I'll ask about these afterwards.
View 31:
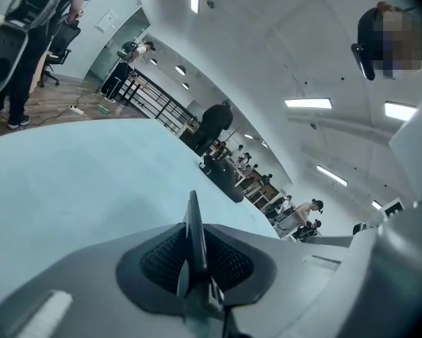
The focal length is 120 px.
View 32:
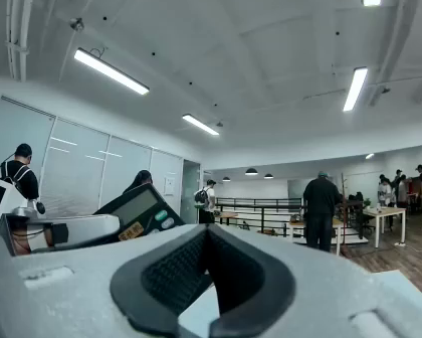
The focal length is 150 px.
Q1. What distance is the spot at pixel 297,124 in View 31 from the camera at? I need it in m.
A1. approx. 3.92 m

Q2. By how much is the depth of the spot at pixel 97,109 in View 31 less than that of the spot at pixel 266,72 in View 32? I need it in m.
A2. 1.34 m

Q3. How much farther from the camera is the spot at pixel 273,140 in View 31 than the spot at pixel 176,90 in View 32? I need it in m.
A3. 1.07 m

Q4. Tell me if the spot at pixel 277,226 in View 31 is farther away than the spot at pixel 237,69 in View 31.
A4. no

